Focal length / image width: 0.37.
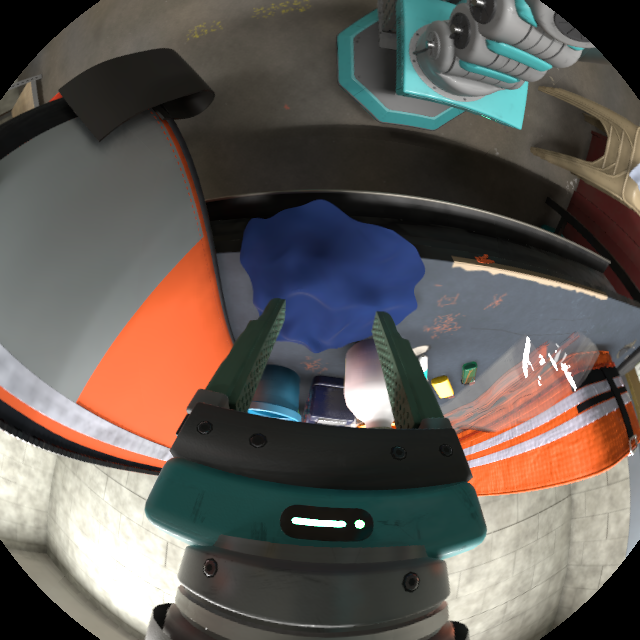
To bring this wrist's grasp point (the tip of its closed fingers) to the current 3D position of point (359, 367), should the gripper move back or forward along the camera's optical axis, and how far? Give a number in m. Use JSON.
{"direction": "forward", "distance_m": 0.051}

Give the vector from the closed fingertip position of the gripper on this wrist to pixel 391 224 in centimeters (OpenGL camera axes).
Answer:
(6.7, 9.5, -5.3)

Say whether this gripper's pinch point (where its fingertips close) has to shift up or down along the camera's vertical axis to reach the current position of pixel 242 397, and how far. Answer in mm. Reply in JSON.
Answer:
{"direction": "down", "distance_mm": 33}

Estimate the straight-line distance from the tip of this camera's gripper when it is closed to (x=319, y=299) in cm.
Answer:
2.3

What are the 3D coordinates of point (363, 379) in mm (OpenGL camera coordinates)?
(40, -55, -208)

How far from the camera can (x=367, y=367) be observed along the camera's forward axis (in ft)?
0.70

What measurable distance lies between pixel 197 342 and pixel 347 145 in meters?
0.91

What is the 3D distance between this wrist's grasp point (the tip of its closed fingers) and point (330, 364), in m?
0.13

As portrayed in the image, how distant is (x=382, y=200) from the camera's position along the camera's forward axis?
216mm

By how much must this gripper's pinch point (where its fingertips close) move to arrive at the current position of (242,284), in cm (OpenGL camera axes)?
(-7.5, 2.7, -2.6)

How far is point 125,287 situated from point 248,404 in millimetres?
83

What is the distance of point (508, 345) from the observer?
22.5 cm

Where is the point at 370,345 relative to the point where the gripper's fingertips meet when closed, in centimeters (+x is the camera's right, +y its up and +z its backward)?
(4.3, -2.9, -5.9)

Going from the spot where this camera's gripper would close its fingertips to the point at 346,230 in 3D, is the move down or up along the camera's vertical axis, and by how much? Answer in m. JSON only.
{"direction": "up", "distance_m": 0.055}

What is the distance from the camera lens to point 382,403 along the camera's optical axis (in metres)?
0.20

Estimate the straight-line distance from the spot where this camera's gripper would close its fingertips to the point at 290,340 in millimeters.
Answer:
83

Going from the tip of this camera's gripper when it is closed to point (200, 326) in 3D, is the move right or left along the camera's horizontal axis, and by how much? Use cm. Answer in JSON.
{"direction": "left", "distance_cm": 10.6}

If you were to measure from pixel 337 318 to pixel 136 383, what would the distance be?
162 millimetres

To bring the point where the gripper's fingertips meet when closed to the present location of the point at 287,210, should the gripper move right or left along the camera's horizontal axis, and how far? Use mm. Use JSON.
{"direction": "left", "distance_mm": 28}

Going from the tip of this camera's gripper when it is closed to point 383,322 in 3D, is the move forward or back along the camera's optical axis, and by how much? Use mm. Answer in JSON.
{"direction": "back", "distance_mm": 20}
